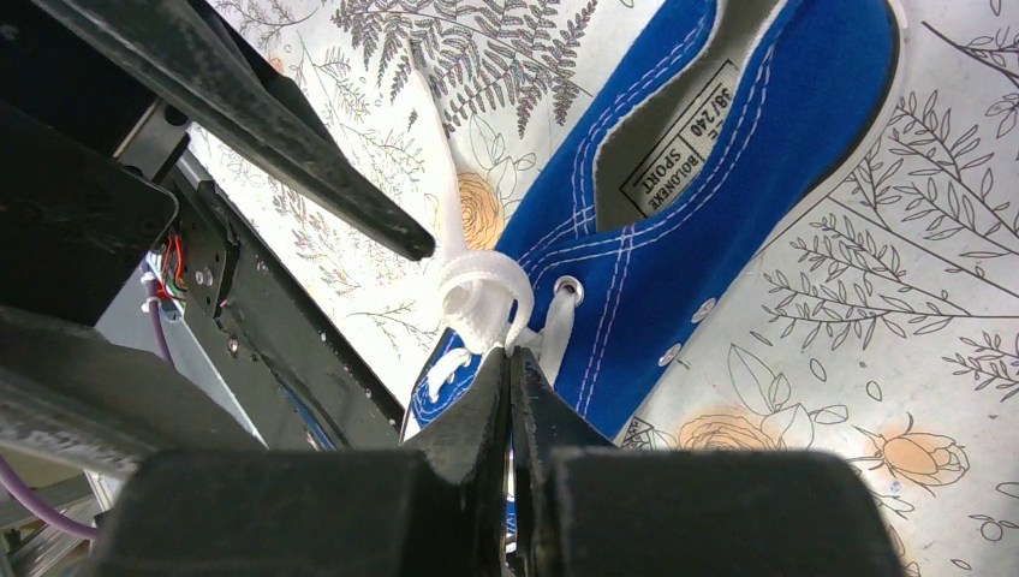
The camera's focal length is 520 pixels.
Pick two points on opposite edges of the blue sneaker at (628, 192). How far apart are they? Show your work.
Actual size: about 5.6 cm
Edges: (567, 139), (730, 281)
Size in the image = sqrt((730 - 567)^2 + (281 - 139)^2) = 216 px
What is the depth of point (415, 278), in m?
0.265
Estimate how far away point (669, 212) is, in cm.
12.4
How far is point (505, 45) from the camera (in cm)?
21.2
